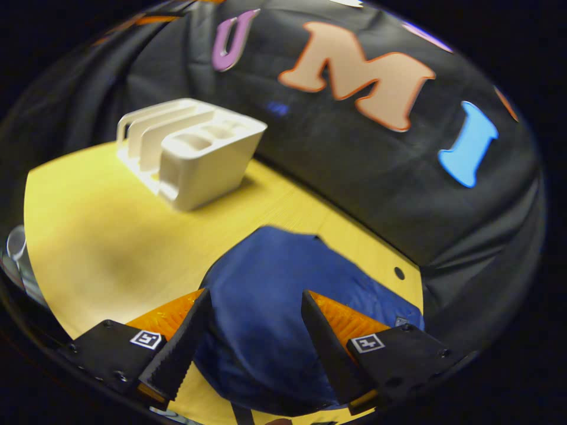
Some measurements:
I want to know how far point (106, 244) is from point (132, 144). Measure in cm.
34.6 cm

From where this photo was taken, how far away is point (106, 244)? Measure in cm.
21.3 cm

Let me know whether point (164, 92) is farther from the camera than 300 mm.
yes

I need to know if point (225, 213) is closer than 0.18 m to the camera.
no

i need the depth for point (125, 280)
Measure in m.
0.190 m

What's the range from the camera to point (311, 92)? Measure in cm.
40.3 cm

